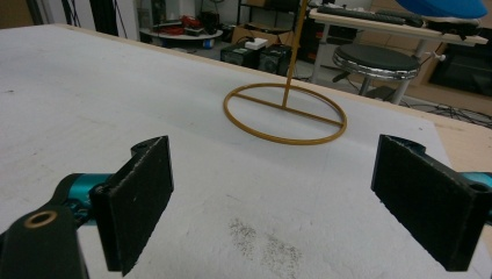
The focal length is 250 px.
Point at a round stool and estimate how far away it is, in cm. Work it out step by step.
Position in the image: (373, 61)
Edge pixels: (345, 69), (418, 69)
Span in the image = 418 - 345 = 73 px
Physical span ≈ 25.1 cm
Distance from the camera = focal length × physical span / span in the image = 250 × 25.1 / 73 = 86.0 cm
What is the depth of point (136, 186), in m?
0.071
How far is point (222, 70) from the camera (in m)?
0.436
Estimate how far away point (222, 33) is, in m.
3.015
